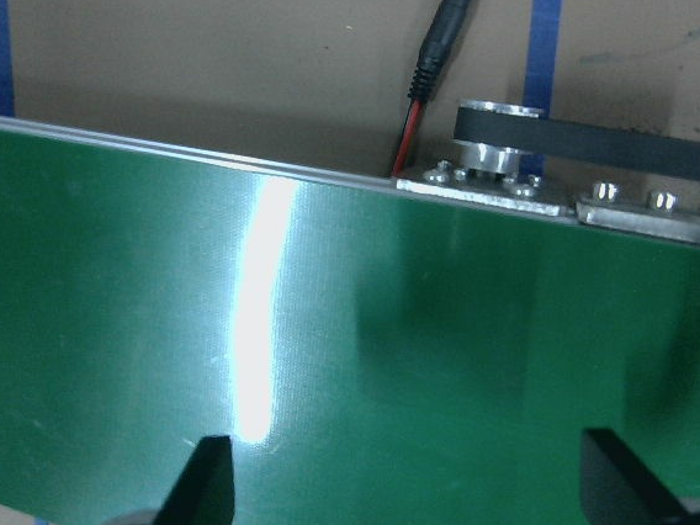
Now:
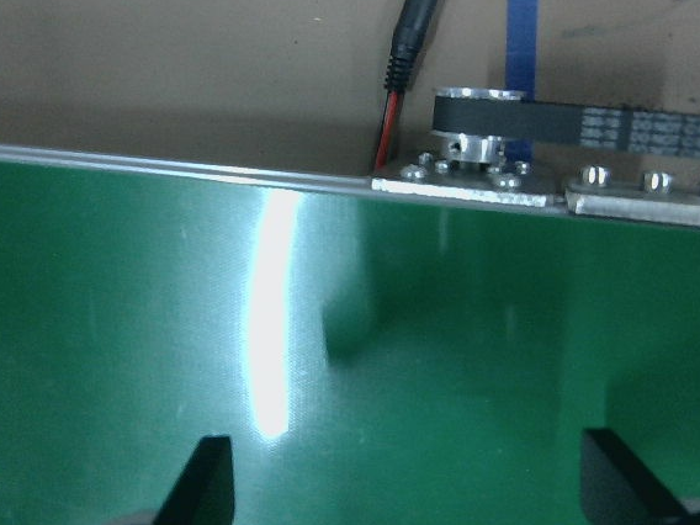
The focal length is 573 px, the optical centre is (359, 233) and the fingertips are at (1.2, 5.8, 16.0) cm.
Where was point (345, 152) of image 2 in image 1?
[366, 154]
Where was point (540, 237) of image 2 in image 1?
[551, 243]
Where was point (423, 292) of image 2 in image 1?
[433, 287]
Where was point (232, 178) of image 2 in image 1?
[254, 168]
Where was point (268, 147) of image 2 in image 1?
[292, 144]
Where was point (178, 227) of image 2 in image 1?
[193, 211]
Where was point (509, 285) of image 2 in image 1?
[518, 285]
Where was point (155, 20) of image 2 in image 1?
[193, 16]
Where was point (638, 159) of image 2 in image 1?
[644, 180]
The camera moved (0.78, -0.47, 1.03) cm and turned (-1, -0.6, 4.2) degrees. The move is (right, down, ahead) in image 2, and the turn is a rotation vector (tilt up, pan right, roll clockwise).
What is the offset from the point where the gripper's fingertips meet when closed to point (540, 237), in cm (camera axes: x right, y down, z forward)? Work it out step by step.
In image 1: (551, 243)
Lens distortion: small
Without the rotation = (551, 243) rotated by (1, 0.6, -4.2) degrees = (558, 219)
Shift in x = 558 − 540 = 18 px
Pixels from centre = 558 − 359 = 199 px
Depth = (focal length × move right − pixels from centre × move ahead) ÷ shift = (573 × 0.78 − 199 × 1.03) ÷ 18 = (446.94 − 204.97) ÷ 18 = 241.97 ÷ 18 = 13.4 cm
Right of the camera = (x − centre x) × depth ÷ focal length = (540 − 359) × 13.4 ÷ 573 = 4.2 cm
Down from the camera = (y − centre y) × depth ÷ focal length = (237 − 233) × 13.4 ÷ 573 = 0.1 cm
Offset = (right, down, depth) − fingertips = (4.2, 0.1, 13.4) − (1.2, 5.8, 16.0) = (3.0, -5.7, -2.6) cm
Between the fingers? no
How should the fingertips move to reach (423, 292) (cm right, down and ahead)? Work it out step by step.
In image 1: (433, 287)
Lens distortion: small
Without the rotation = (433, 287) rotated by (1, 0.6, -4.2) degrees = (442, 271)
Shift in y = 271 − 292 = -21 px
Pixels from centre = 271 − 233 = 38 px
Depth = (focal length × move down − pixels from centre × move ahead) ÷ shift = (573 × (-0.47) − 38 × 1.03) ÷ (-21) = (-269.31 − 39.14) ÷ (-21) = -308.45 ÷ (-21) = 14.7 cm
Right of the camera = (x − centre x) × depth ÷ focal length = (423 − 359) × 14.7 ÷ 573 = 1.6 cm
Down from the camera = (y − centre y) × depth ÷ focal length = (292 − 233) × 14.7 ÷ 573 = 1.5 cm
Offset = (right, down, depth) − fingertips = (1.6, 1.5, 14.7) − (1.2, 5.8, 16.0) = (0.4, -4.3, -1.3) cm
Between the fingers? no
